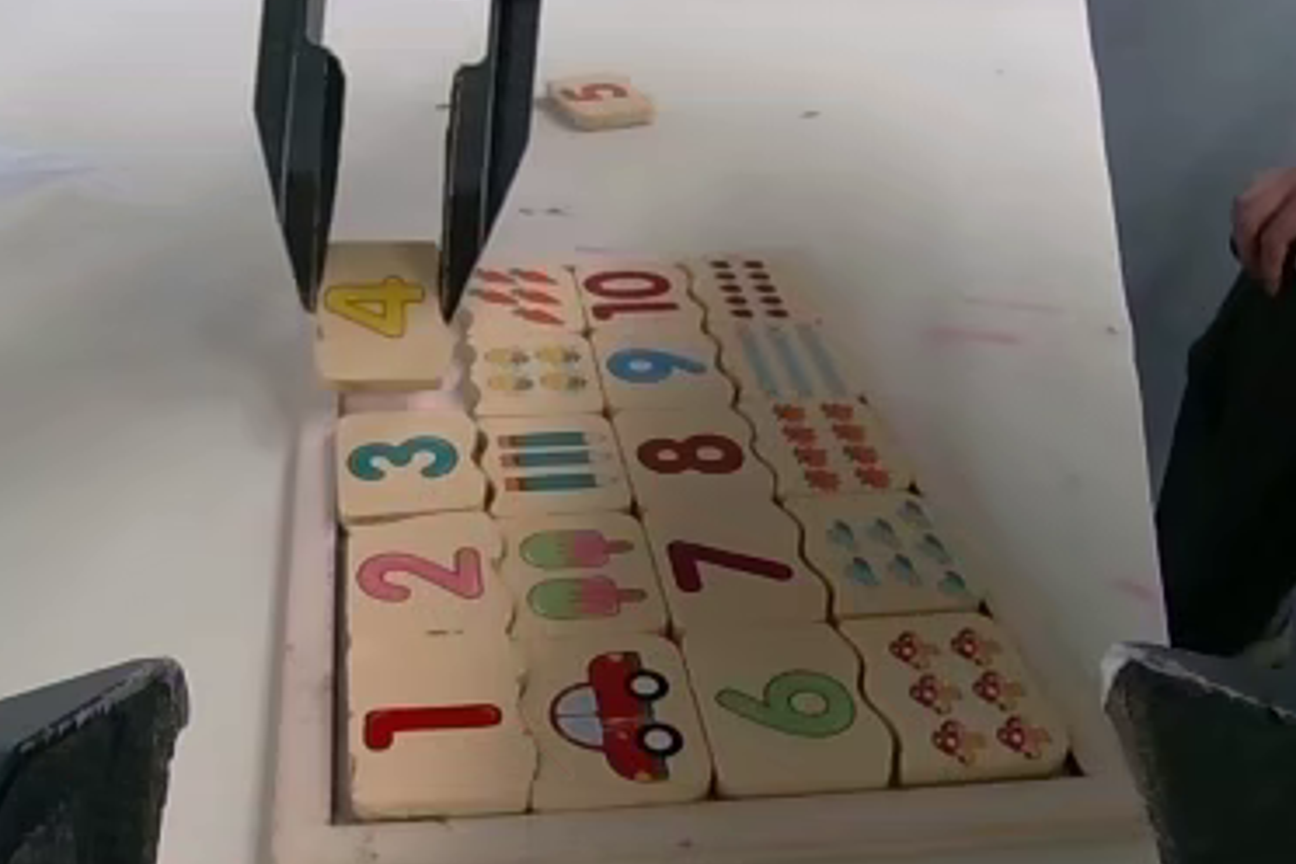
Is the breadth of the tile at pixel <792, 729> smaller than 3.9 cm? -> yes
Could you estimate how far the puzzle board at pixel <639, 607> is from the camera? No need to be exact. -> It's 24 cm away.
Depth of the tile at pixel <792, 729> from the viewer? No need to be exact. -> Roughly 21 cm from the viewpoint.
